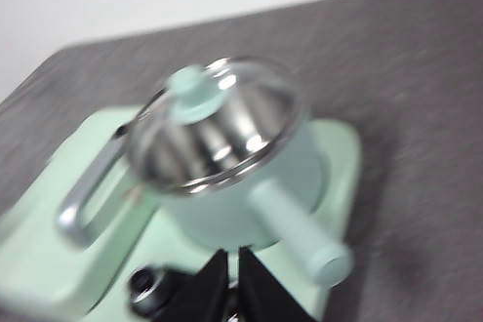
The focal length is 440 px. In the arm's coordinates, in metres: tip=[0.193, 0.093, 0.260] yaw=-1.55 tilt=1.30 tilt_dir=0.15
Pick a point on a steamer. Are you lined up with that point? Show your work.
Steamer: pixel (233, 203)
Where the gripper would land, going straight down: below the image
Error right in the image ≈ -0.050 m
Error up in the image ≈ 0.152 m
Image right, in the arm's axes = (cos(yaw), sin(yaw)) = (cos(-1.55), sin(-1.55)) = (0.021, -1.000)
Image up, in the arm's axes = (-sin(yaw), cos(yaw)) = (1.000, 0.021)
Move = error right × image right + error up × image up = -0.050 × (0.021, -1.000) + 0.152 × (1.000, 0.021) = (0.151, 0.053) m
New position = tip + move = (0.193, 0.093) + (0.151, 0.053) = (0.344, 0.146) m
Distance to move = √(0.151² + 0.053²) = 0.160 m
Lined up (within 0.02 m)? 0.160 ≥ 0.02, so no
